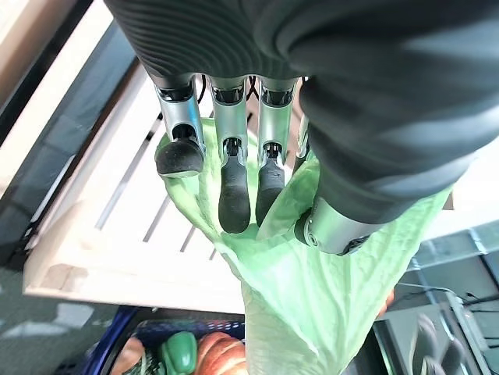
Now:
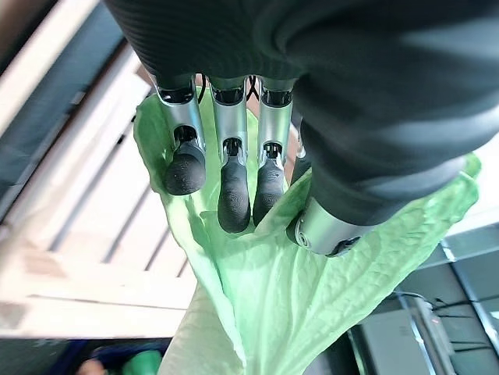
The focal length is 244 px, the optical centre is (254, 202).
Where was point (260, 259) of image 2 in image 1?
hidden
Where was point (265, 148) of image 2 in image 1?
moved
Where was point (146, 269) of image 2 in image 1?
[181, 251]
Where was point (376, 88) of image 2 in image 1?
on the gripper
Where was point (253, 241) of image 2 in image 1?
hidden
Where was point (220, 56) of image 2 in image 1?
on the gripper
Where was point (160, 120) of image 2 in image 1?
hidden
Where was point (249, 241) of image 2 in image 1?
hidden
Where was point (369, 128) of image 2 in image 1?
on the gripper
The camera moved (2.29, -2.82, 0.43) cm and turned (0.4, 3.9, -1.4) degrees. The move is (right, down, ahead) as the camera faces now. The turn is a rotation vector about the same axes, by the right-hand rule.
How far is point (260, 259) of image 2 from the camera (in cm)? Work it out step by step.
Same point in image 1: hidden, so can't triangulate
Estimated depth ~ 12.7 cm
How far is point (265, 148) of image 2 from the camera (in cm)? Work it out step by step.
Same point in image 1: it moved, so can't triangulate
Estimated depth ~ 14.2 cm
